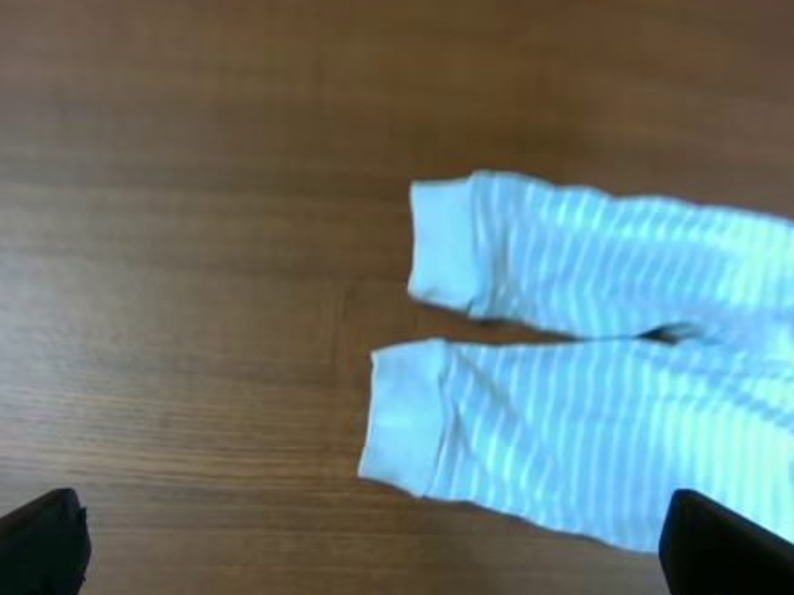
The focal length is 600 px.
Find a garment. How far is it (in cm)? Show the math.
Position in the image: (767, 414)
Edge pixels: (640, 550), (693, 205)
Size in the image = √((693 − 640)² + (550 − 205)²) = 349 px
Physical size ≈ 19.0 cm
Distance = focal length × physical size / size in the image = 600 × 19.0 / 349 = 32.7 cm
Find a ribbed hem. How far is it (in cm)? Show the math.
Position in the image: (405, 429)
Edge pixels: (397, 485), (413, 344)
Size in the image = √((413 − 397)² + (485 − 344)²) = 142 px
Physical size ≈ 6.9 cm
Distance = focal length × physical size / size in the image = 600 × 6.9 / 142 = 29.2 cm
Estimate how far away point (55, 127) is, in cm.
29.2
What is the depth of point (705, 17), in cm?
36.2
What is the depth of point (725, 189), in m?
0.341
